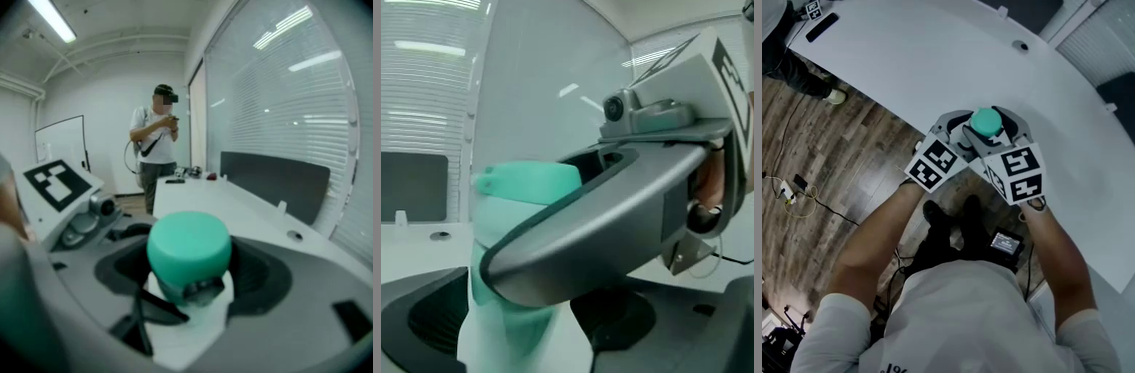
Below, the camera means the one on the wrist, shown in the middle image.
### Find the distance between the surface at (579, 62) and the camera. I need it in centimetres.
83.0 cm

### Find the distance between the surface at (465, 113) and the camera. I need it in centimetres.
45.7 cm

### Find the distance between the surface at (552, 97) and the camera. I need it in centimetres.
72.1 cm

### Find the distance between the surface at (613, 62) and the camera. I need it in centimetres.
108.4 cm

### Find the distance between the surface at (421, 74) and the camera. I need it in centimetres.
31.6 cm

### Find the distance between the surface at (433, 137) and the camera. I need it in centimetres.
38.7 cm

